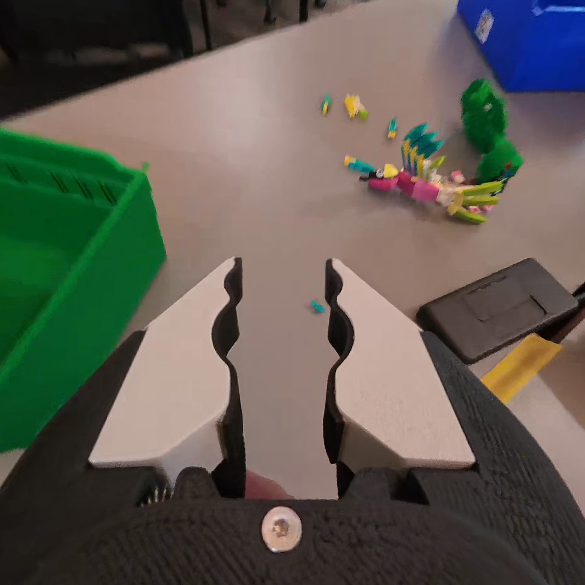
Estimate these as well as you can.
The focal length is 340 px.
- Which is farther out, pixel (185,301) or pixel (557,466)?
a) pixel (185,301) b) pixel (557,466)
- b)
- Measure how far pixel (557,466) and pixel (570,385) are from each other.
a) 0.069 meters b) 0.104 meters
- a)
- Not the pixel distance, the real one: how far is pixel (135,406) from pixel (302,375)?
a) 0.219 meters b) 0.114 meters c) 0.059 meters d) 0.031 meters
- a)
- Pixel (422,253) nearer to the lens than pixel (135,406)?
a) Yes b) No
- b)
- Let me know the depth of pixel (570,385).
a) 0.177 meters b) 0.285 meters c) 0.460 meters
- b)
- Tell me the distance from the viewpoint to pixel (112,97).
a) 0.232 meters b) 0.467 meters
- b)
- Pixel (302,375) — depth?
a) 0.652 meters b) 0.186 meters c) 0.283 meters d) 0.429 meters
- c)
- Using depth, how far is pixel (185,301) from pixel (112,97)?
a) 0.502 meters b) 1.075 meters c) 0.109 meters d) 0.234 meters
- a)
